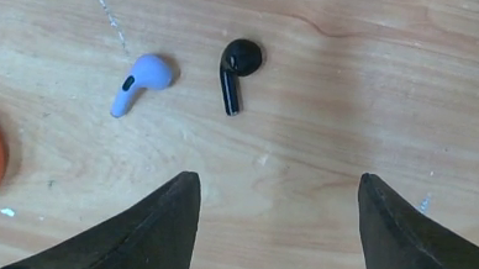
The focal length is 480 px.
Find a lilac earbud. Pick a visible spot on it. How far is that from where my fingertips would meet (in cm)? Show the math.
Where the fingertips would meet: pixel (278, 187), depth ~ 14.9 cm
Lilac earbud: pixel (149, 72), depth ~ 19.8 cm
Forward = object depth - fingertip depth = 19.8 - 14.9 = 4.9 cm
Right of the fingertips ~ -5.5 cm
Down from the fingertips ~ -4.1 cm
Distance = sqrt(forward**2 + right**2 + down**2) = sqrt(4.9**2 + (-5.5)**2 + (-4.1)**2) = 8.4 cm
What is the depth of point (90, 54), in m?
0.208
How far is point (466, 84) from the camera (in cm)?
20.9
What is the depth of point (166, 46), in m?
0.207
